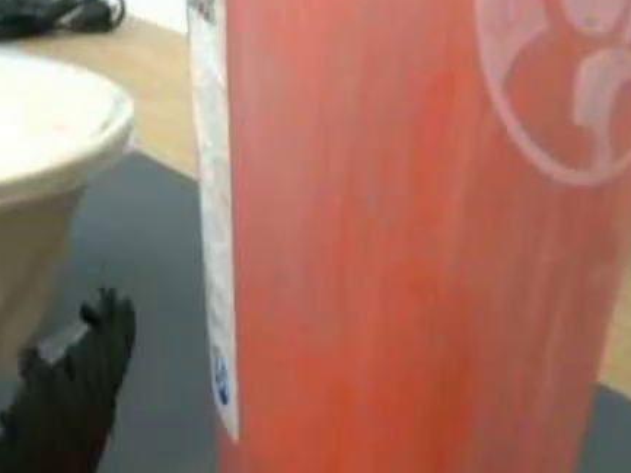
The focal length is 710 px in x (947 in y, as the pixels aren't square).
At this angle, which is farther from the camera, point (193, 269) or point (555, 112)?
point (193, 269)

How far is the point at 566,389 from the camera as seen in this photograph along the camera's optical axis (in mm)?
94

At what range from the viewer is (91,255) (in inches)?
12.55

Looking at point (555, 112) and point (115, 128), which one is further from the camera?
point (115, 128)

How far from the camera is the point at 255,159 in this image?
3.16 inches

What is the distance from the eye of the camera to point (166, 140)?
1.571 feet

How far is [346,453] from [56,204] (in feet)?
0.536

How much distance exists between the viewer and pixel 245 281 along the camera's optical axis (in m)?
0.087

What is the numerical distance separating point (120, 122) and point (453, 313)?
0.598 ft

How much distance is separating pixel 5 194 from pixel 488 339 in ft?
0.476

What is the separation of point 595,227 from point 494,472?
0.090 feet

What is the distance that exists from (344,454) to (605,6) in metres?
0.049

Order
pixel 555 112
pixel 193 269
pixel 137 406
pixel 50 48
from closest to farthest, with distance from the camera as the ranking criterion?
pixel 555 112
pixel 137 406
pixel 193 269
pixel 50 48

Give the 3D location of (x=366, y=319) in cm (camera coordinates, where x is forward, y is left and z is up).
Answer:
(8.0, -0.6, -0.7)

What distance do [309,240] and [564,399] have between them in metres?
0.042

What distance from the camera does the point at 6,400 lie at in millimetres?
90

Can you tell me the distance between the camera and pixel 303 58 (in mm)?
72

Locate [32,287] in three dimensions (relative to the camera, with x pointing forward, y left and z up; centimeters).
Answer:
(23.6, 9.1, -1.3)

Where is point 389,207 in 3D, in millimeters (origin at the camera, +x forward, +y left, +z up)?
(75, -8, 2)

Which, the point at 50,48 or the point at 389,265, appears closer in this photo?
the point at 389,265

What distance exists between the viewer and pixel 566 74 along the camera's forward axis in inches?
2.88

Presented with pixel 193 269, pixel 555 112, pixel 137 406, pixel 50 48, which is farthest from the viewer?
pixel 50 48

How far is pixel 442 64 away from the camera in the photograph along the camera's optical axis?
2.75 inches
